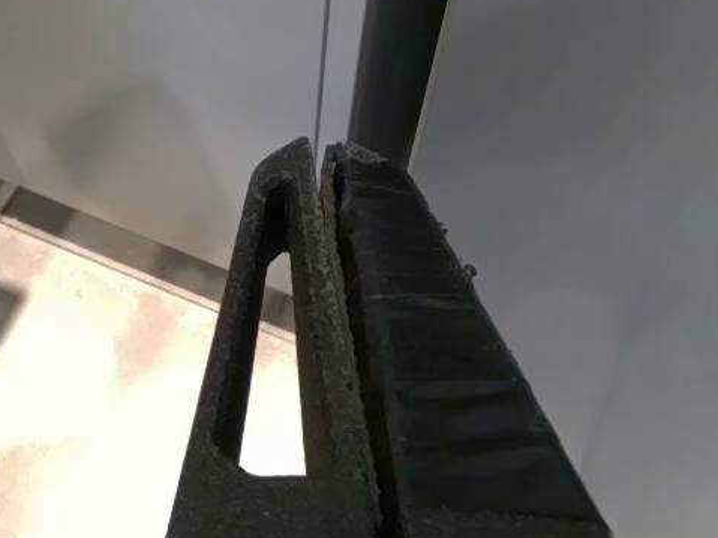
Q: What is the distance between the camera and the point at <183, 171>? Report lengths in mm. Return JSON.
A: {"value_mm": 662}
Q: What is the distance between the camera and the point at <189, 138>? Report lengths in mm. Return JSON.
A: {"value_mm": 621}
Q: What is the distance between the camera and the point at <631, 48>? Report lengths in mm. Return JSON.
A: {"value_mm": 299}
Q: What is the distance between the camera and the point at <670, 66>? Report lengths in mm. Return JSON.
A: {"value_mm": 298}
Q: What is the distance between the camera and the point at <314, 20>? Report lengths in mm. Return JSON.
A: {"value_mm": 477}
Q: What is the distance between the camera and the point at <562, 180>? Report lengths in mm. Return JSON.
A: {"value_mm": 369}
